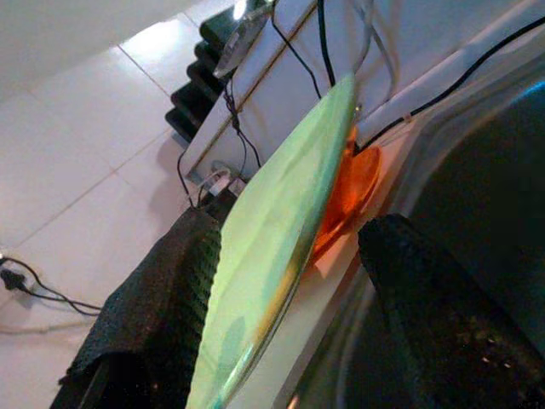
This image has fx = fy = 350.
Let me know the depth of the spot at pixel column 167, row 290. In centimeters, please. Depth: 6.5 centimeters.
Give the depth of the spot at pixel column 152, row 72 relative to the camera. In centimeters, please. Depth: 96.0 centimeters.
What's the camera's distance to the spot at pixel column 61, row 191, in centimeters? About 78.5 centimeters from the camera.
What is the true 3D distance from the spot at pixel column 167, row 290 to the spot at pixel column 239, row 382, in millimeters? Looks like 50 millimeters.
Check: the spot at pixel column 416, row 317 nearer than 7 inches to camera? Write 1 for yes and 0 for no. 1
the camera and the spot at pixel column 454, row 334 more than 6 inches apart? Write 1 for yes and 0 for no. 0
